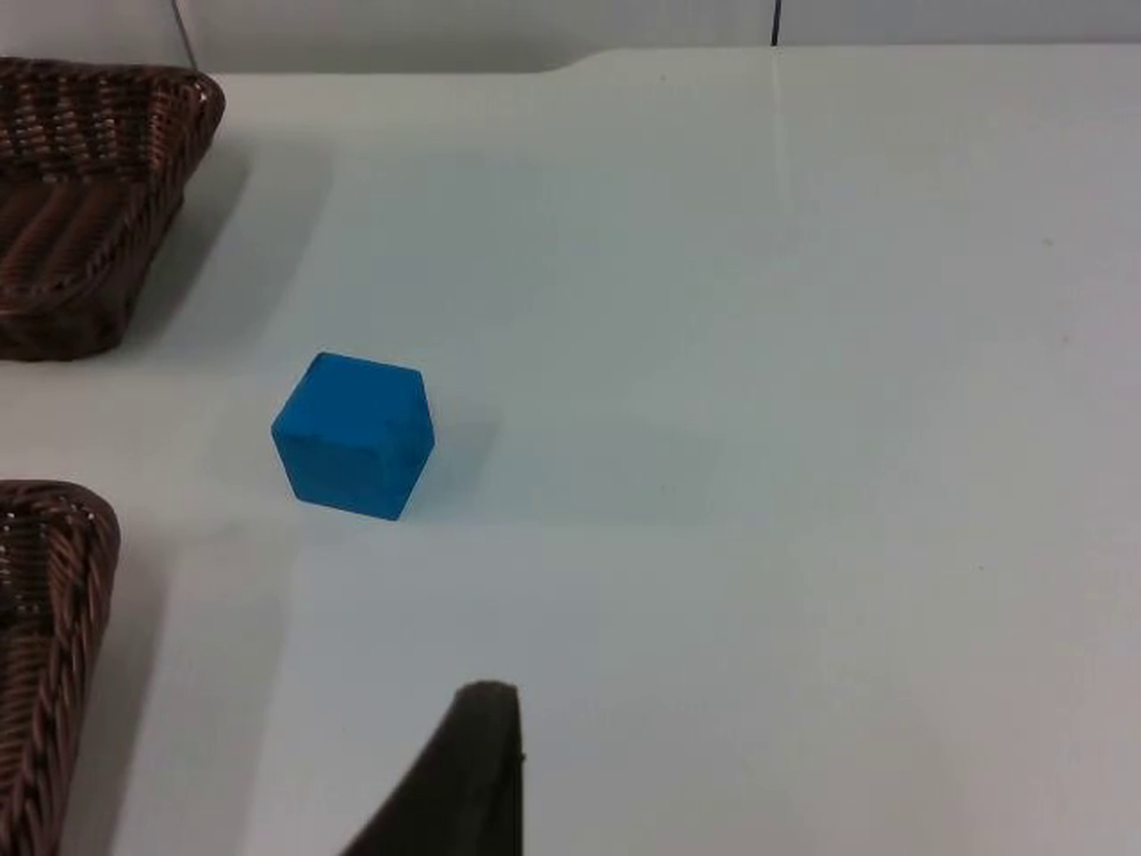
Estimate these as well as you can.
<question>Is the blue cube @ x=353, y=436 more than 4 centimeters in width? Return a boolean.</question>
<answer>True</answer>
<question>Quick one: depth of the blue cube @ x=353, y=436? Reply in plain English.</question>
<answer>The blue cube @ x=353, y=436 has a depth from the camera of 45.0 centimeters.</answer>
